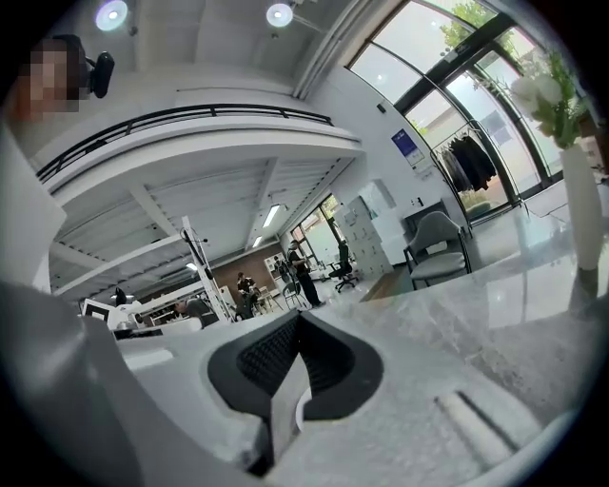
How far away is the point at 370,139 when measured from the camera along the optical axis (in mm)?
2497

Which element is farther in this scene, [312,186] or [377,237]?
[312,186]

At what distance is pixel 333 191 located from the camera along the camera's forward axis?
3825 millimetres

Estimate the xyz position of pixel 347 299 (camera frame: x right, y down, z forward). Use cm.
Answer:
(95.4, 120.8, 279.4)

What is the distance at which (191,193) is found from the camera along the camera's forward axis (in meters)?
1.934

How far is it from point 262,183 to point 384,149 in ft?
8.398

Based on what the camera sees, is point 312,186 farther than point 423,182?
Yes

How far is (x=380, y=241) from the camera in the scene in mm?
2756

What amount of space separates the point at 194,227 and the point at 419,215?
4638mm

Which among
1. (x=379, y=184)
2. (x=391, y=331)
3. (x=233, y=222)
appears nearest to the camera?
(x=391, y=331)

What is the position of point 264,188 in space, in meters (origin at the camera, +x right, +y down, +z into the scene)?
(-0.744, -1.031, 2.684)

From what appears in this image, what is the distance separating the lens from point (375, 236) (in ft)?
9.223

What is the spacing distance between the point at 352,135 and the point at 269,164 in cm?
185.8

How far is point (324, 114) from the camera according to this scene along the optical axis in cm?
301.4

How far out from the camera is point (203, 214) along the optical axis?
2615 mm

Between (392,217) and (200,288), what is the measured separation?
2.939m

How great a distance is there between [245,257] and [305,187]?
3015 mm

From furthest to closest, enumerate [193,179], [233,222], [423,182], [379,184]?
[233,222], [379,184], [423,182], [193,179]

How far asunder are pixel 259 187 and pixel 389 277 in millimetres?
3178

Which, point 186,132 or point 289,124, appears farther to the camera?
point 289,124

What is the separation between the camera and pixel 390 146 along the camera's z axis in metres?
2.261

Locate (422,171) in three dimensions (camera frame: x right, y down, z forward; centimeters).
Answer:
(217.3, -125.0, 198.0)

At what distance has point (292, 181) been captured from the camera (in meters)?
3.250
